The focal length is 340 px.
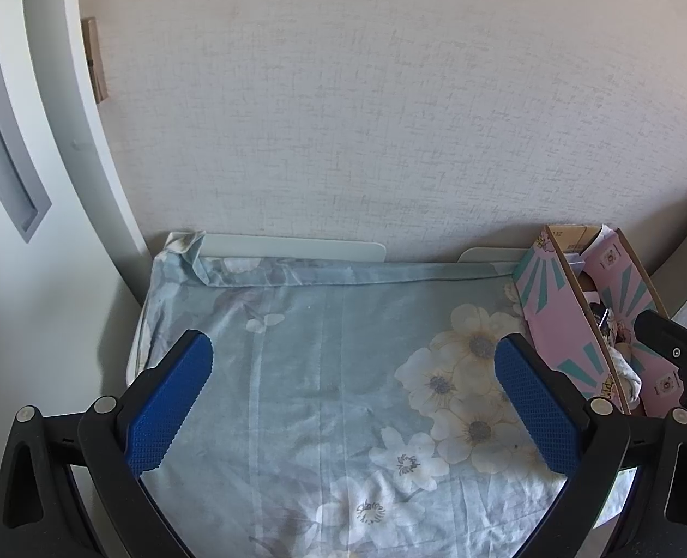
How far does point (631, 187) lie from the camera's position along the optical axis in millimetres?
342

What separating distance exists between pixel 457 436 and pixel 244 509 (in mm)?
256

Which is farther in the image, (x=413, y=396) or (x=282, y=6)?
(x=413, y=396)

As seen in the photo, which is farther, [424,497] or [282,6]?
[424,497]

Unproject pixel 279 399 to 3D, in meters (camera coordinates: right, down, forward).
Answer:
(-0.073, 0.140, 0.370)

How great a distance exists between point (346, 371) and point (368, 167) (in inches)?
9.47

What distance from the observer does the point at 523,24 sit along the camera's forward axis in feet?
0.67

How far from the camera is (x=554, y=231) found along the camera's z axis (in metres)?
0.41

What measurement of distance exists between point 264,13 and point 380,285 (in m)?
0.37

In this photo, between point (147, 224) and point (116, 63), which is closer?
point (116, 63)

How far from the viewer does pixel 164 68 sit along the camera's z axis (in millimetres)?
246

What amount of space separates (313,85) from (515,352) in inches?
11.24

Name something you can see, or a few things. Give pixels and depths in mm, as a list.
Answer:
- cloth [321, 368]: 400 mm
- box [561, 320]: 366 mm

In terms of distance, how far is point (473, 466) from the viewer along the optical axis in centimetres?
33.4

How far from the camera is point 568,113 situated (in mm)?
273

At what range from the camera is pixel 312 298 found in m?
0.46

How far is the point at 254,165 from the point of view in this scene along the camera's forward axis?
0.35 metres

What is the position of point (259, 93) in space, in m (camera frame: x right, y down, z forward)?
(-0.082, -0.176, 0.281)
